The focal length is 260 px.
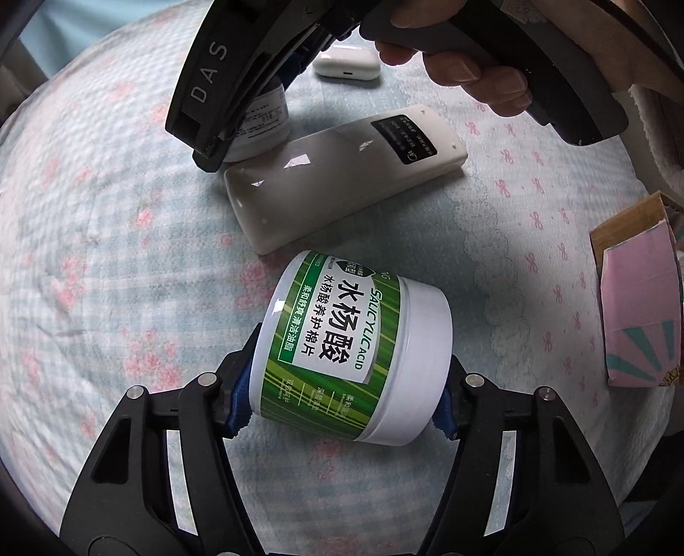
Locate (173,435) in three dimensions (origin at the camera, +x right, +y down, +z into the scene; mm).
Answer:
(-93, 96, 100)

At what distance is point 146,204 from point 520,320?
0.846ft

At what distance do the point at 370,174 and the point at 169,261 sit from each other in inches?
4.92

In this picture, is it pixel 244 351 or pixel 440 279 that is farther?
pixel 440 279

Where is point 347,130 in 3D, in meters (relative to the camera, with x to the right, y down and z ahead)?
(0.003, -0.081, 0.147)

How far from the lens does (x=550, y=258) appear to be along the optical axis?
16.0 centimetres

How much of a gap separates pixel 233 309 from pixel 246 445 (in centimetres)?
7.4

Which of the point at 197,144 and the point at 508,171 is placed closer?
the point at 197,144

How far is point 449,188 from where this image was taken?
0.536ft

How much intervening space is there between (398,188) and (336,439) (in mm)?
142

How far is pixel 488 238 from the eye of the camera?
0.514ft

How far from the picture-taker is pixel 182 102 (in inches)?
2.48

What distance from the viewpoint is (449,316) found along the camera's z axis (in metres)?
0.082

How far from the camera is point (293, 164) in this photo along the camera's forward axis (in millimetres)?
137

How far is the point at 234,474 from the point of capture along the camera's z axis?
0.323 feet

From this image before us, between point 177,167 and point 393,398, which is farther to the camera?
point 177,167

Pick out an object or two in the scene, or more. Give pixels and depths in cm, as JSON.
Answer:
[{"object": "green-and-white jar", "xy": [342, 342], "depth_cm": 6.9}, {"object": "white earbud case", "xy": [346, 64], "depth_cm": 17.0}, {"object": "white remote", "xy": [342, 175], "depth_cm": 13.8}]

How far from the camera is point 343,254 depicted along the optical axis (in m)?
0.142
